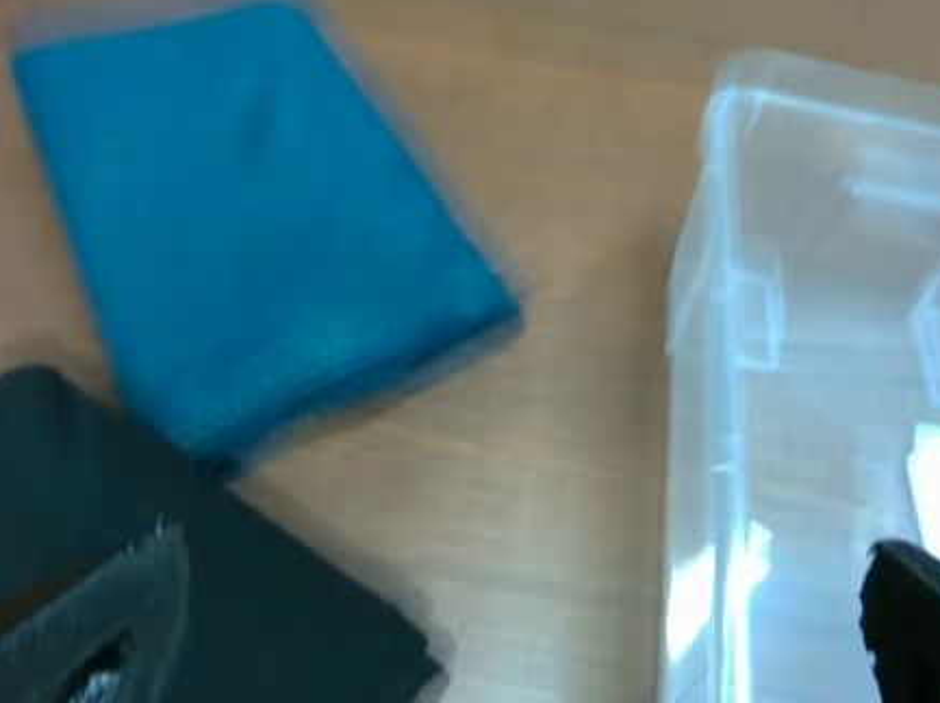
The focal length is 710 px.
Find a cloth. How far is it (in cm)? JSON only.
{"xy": [289, 272], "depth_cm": 37.4}
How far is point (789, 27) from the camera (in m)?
0.58
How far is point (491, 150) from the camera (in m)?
0.53
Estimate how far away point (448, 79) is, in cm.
58.1
